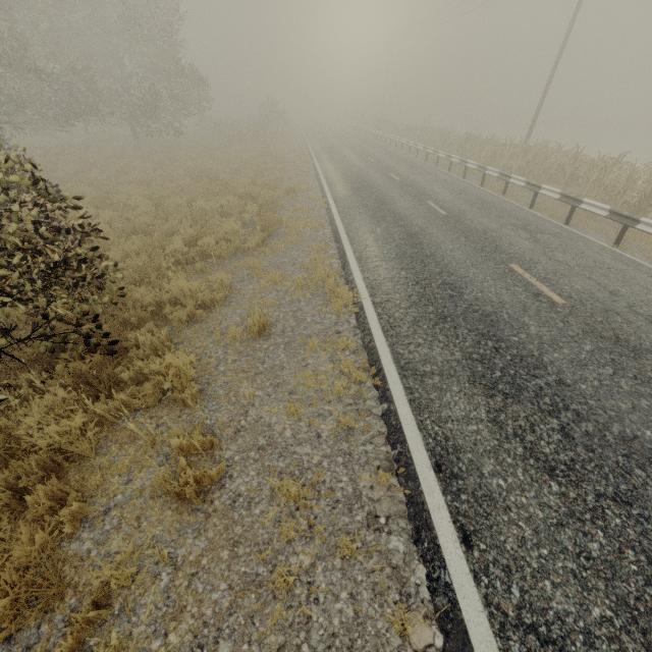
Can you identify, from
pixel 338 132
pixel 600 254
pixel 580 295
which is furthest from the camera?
pixel 338 132

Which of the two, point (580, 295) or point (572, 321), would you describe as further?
point (580, 295)

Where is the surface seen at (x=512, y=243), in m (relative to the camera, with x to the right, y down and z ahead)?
(5.00, -2.19, 8.71)

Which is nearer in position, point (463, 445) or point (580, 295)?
point (463, 445)

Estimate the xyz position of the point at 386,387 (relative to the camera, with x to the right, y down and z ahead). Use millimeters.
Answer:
(827, 840, 4445)

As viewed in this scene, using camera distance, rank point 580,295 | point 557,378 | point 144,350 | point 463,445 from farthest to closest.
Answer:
point 580,295
point 144,350
point 557,378
point 463,445

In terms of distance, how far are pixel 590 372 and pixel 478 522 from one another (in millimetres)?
3000

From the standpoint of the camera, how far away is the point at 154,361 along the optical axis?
4.73m

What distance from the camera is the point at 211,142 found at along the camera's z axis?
27312 millimetres

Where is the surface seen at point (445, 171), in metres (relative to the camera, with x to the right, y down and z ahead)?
(6.85, -8.83, 18.66)

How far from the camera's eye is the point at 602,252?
8562 millimetres

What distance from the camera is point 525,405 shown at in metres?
4.06

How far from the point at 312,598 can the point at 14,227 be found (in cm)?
512

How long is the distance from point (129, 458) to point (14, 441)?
58.9 inches

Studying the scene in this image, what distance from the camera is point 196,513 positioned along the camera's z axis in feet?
10.4

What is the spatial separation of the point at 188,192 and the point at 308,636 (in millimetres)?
14302

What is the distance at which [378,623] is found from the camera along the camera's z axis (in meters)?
2.52

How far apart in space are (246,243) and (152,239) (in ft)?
7.41

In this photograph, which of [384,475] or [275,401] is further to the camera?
[275,401]

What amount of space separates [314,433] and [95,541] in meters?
2.30

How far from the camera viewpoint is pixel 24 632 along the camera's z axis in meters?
2.48

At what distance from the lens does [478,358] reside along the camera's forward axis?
4828 mm

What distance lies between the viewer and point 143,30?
20016mm
